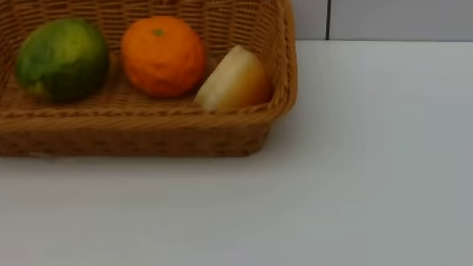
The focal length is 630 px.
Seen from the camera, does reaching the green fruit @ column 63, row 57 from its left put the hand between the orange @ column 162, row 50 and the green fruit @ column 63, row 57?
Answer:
no
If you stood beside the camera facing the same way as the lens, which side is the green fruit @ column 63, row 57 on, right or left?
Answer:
left
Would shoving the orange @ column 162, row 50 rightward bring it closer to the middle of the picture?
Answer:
yes
